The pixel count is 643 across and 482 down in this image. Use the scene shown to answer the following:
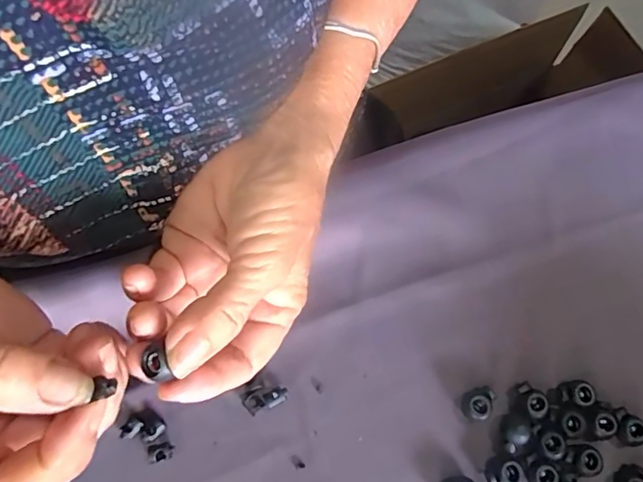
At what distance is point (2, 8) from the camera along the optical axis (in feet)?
0.553

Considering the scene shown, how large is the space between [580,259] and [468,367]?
0.321 ft

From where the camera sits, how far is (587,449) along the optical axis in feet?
0.846

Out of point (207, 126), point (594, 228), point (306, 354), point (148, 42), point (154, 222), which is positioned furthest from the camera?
point (594, 228)

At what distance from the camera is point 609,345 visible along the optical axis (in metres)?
0.285

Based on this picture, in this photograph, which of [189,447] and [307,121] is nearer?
[307,121]

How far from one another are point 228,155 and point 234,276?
0.196 ft

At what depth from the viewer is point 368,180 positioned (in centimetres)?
30.4

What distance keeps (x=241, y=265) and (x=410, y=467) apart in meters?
0.146

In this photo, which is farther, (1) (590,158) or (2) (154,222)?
(1) (590,158)

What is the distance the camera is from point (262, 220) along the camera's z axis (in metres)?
0.213

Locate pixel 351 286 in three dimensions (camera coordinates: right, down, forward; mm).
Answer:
(17, 26, 294)

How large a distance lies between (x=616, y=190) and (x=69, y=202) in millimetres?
316

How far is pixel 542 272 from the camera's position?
0.299 m

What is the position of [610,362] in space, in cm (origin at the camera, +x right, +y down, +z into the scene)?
(16.4, 6.8, 28.2)

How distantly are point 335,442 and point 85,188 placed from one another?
0.577 ft

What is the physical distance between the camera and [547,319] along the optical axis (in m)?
0.290

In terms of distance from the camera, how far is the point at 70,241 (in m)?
0.251

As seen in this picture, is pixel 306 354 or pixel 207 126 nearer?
pixel 207 126

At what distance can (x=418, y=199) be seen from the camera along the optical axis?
0.997 feet

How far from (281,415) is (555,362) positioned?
0.508 feet

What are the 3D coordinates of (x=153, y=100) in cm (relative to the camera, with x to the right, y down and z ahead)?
(-6.9, -5.8, 21.4)

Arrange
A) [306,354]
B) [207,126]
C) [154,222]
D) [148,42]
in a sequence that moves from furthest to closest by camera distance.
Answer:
1. [306,354]
2. [154,222]
3. [207,126]
4. [148,42]
